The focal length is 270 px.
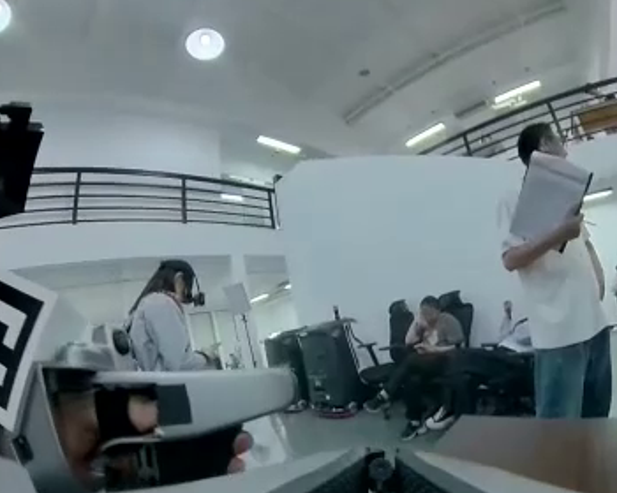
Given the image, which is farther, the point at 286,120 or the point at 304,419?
the point at 286,120

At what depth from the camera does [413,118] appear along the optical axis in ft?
21.478

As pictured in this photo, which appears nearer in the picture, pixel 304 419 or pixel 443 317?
pixel 443 317

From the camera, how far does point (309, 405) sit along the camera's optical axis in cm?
295.8

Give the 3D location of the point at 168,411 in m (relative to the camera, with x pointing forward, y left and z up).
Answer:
(0.105, 0.068, -0.068)

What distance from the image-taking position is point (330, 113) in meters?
6.560

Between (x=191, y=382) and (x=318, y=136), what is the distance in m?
6.761

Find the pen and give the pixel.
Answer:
(372, 478)

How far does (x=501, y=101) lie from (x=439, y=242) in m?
5.216

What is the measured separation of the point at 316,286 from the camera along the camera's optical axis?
3584 millimetres

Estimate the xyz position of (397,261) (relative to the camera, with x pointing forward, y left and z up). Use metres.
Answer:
(2.782, -0.944, -0.138)

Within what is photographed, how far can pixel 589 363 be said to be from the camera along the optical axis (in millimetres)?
613

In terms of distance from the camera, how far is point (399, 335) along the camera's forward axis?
8.337 feet

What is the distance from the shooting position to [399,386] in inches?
71.00

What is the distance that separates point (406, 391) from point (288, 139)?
18.074 ft

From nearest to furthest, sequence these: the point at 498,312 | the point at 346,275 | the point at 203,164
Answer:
the point at 498,312, the point at 346,275, the point at 203,164

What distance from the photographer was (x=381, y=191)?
3108mm

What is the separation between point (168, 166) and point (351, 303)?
3852 millimetres
